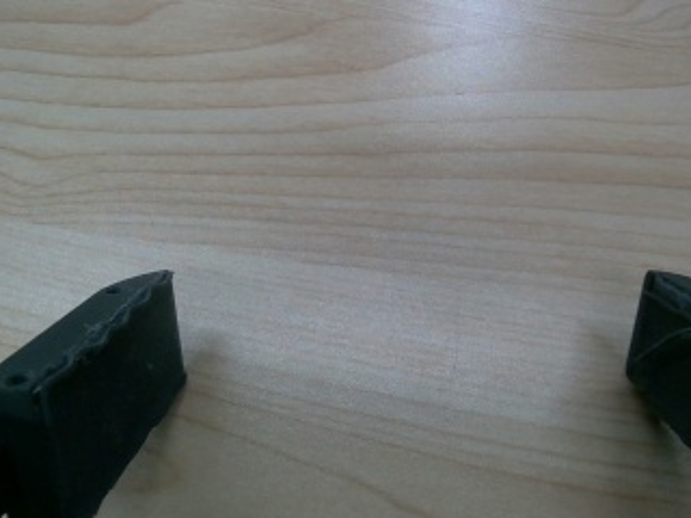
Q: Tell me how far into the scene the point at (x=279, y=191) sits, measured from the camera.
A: about 11.9 cm
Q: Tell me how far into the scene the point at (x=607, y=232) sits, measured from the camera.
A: about 11.0 cm
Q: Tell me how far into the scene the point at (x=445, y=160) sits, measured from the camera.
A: about 12.1 cm
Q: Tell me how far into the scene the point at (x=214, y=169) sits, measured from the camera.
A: about 12.3 cm
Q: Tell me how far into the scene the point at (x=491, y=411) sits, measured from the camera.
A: about 9.3 cm
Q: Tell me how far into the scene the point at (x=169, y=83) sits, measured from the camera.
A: about 13.7 cm
